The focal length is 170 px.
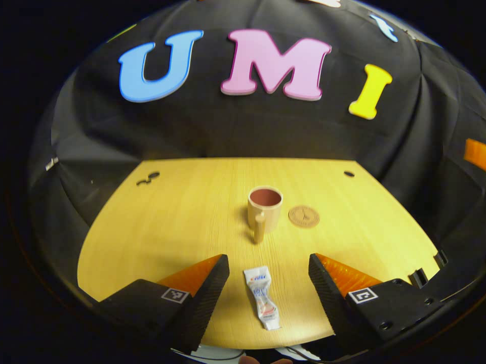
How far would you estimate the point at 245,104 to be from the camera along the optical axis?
500 millimetres

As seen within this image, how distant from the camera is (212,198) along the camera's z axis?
1.630 ft

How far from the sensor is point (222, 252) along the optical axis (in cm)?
33.5

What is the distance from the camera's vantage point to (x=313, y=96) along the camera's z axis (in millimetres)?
465

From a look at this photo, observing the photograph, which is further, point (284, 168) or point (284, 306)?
point (284, 168)

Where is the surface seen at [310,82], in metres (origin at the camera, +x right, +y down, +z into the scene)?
(0.210, -0.391, 0.420)

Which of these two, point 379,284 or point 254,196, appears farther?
point 254,196

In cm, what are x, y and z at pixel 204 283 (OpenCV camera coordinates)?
(-3.1, 8.0, 9.1)

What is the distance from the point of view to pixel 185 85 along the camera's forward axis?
0.43 meters

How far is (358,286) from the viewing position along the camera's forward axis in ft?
0.20

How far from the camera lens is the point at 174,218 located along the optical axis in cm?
42.3

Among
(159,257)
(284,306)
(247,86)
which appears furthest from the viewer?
(247,86)

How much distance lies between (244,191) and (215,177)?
14.0cm

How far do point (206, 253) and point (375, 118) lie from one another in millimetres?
864

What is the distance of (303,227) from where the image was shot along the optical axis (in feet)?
1.27

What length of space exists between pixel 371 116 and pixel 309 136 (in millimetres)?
328

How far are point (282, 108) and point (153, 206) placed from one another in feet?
1.88
